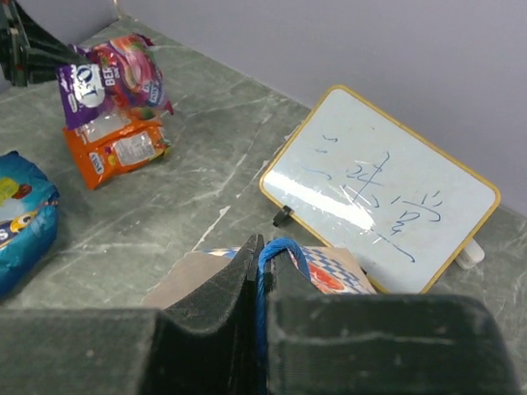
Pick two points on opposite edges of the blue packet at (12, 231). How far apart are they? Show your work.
Actual size ≈ 20.2 cm
Opposite edges: (12, 152), (12, 290)
Size in pixels = 290 - 152 = 138 px
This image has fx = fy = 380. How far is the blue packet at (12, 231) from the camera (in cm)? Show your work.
Distance = focal length * actual size / size in pixels = 380 * 20.2 / 138 = 55.6 cm
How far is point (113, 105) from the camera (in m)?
0.510
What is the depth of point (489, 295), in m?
0.577
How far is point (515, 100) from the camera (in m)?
0.529
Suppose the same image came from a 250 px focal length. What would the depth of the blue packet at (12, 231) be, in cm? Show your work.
Distance = focal length * actual size / size in pixels = 250 * 20.2 / 138 = 36.6 cm
